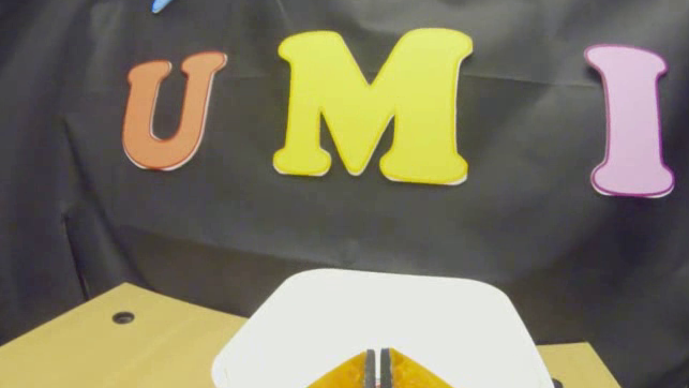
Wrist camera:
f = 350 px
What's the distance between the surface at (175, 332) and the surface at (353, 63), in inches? 26.6 inches
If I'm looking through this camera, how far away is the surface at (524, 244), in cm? 50.2 centimetres
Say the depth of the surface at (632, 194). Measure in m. 0.413 metres
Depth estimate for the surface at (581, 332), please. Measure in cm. 50.0 centimetres
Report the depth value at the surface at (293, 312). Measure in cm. 25.6 centimetres
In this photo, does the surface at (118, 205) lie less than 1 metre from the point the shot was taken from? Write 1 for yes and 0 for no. 1
